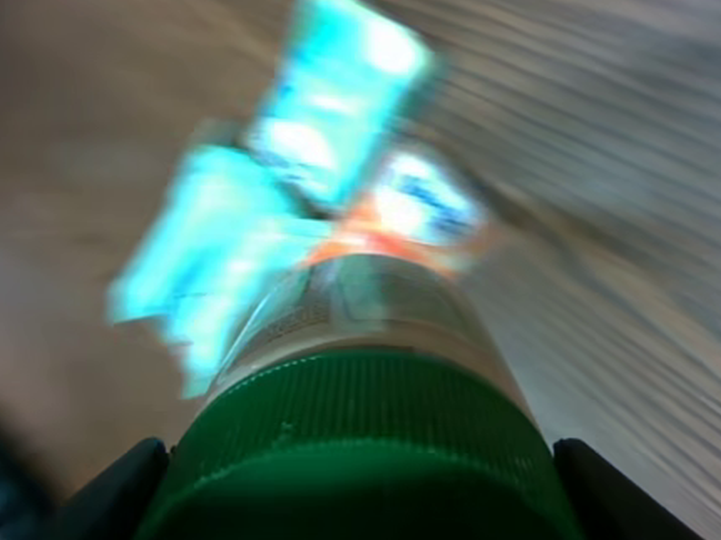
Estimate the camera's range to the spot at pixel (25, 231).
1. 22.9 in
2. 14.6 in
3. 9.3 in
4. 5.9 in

2. 14.6 in

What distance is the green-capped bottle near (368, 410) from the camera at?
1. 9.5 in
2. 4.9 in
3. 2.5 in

3. 2.5 in

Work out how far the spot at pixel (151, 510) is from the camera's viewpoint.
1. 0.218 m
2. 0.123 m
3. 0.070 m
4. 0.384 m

3. 0.070 m

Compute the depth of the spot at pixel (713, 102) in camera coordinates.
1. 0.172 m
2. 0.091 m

1. 0.172 m

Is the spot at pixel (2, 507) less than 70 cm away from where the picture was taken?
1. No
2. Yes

2. Yes

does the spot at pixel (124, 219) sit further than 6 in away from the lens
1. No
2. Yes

2. Yes

